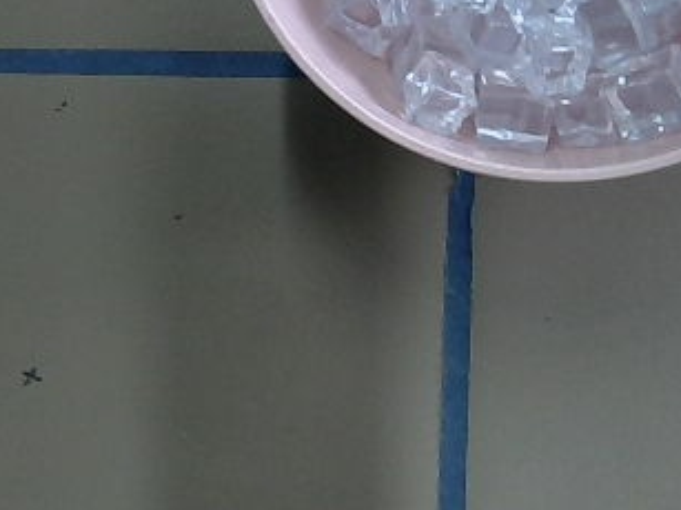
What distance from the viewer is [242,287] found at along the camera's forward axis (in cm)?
40.5

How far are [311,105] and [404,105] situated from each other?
0.07 m

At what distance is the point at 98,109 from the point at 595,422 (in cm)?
22.9

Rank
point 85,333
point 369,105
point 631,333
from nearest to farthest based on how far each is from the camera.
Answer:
point 369,105 < point 631,333 < point 85,333

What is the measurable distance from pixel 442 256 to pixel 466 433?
6.8cm

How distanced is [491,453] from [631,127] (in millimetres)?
138

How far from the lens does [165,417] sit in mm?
410

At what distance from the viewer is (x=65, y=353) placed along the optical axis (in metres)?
0.41

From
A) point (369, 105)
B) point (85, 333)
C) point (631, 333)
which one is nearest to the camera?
point (369, 105)

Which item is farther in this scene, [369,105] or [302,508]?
[302,508]

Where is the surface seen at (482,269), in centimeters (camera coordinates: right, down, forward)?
(5.4, 0.5, 39.2)

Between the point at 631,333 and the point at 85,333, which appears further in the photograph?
the point at 85,333

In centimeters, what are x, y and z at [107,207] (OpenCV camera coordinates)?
(-9.2, -1.9, 41.2)

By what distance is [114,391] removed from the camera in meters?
0.41

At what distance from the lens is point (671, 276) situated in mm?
383

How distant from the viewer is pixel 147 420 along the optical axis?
16.16 inches

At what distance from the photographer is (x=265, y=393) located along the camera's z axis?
0.40 m

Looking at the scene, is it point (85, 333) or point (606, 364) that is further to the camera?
point (85, 333)

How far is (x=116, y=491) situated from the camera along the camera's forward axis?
0.41 m

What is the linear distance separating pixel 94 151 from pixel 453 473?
18.9 cm

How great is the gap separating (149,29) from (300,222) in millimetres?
99

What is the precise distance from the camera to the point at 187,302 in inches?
16.06

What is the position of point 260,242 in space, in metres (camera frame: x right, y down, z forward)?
(-0.031, -0.005, 0.404)
